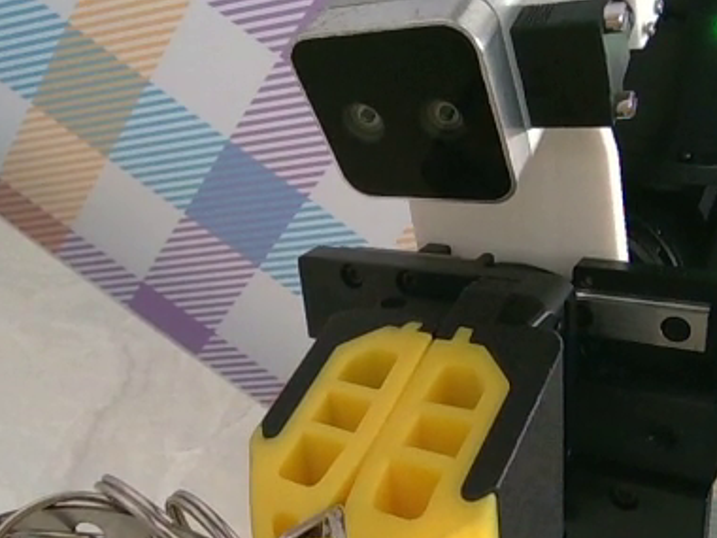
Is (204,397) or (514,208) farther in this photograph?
(204,397)

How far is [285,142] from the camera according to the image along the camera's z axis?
66.4cm

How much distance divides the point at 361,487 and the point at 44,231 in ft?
2.282

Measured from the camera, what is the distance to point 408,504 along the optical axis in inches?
5.05

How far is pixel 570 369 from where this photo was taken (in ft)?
0.531

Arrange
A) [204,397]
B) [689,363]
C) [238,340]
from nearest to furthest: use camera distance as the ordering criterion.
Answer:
[689,363]
[204,397]
[238,340]

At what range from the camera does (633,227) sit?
214mm

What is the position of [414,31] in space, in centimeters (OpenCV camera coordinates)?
(1.0, -4.2, 13.3)

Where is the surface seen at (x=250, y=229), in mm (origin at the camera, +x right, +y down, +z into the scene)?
(-102, -37, 700)

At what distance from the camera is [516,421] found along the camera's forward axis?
0.421 feet

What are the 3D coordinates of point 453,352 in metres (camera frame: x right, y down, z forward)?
(0.019, 0.016, 0.145)

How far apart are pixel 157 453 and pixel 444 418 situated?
0.468 m

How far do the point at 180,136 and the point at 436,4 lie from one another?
579mm

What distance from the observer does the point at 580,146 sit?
0.158 m

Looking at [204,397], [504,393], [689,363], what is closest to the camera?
[504,393]

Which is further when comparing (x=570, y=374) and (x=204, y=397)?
(x=204, y=397)

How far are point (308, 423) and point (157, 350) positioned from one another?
53.6cm

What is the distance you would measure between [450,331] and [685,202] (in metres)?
0.116

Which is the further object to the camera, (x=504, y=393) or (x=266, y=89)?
(x=266, y=89)

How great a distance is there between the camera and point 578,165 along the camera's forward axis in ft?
0.527

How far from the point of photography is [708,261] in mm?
232

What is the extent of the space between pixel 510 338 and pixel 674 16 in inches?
4.22

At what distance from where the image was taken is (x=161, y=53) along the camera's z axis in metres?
0.655
